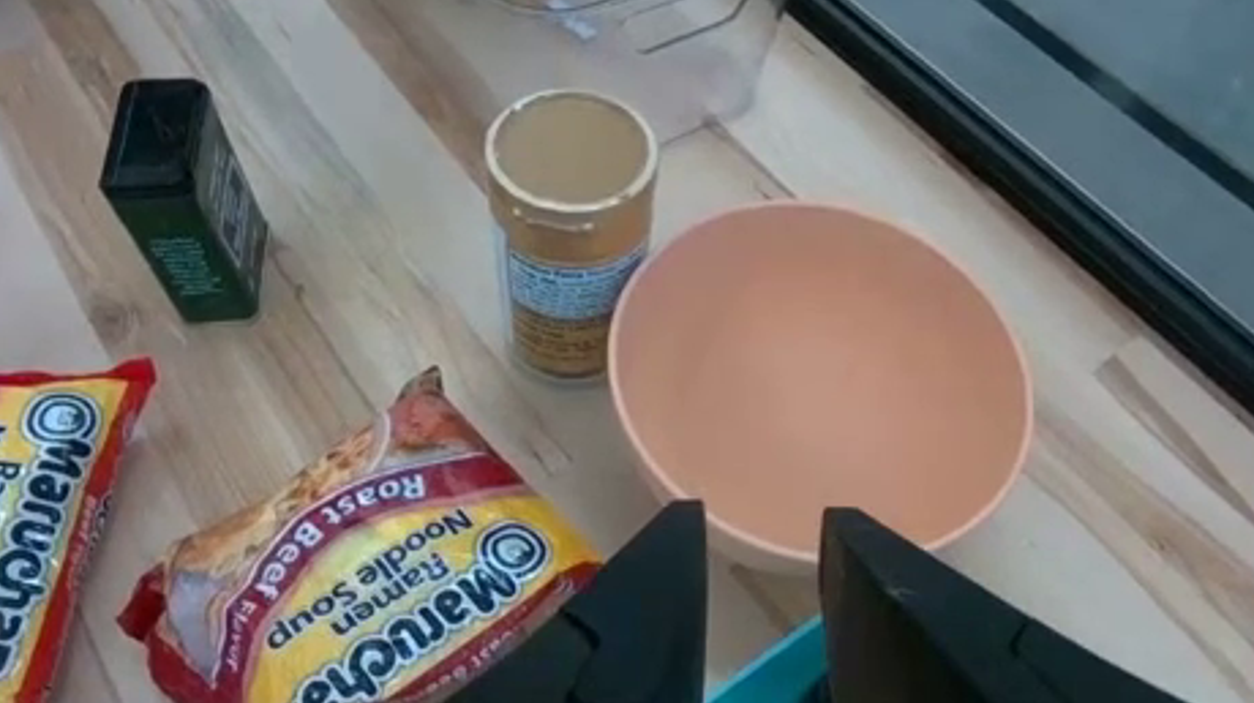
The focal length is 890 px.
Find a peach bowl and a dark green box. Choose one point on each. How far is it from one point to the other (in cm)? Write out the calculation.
Peach bowl: at (821, 377), depth ≈ 37.2 cm
Dark green box: at (178, 194), depth ≈ 31.2 cm
Difference across the image ≈ 24.5 cm
Depth difference = 37.2 - 31.2 = 6.0 cm
Distance = sqrt(difference across the image^2 + depth difference^2) = sqrt(24.5^2 + 6.0^2) = 25.2 cm
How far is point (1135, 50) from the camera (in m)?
2.042
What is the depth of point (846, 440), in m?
0.363
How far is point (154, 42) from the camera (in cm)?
46.2
